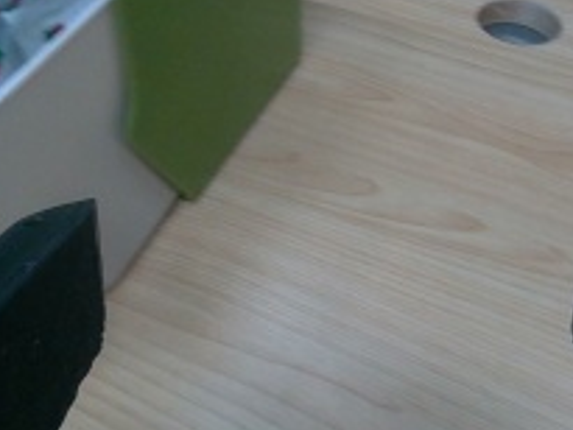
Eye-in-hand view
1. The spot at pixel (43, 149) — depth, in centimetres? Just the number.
18
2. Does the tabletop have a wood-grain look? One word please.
Yes
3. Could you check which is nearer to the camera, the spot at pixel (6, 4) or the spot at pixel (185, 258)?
spot at pixel (6, 4)
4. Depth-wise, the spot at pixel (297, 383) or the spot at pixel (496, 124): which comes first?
spot at pixel (297, 383)
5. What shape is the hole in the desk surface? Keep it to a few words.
Round
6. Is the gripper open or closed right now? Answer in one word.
Open
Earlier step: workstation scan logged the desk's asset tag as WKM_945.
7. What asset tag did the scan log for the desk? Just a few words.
WKM_945
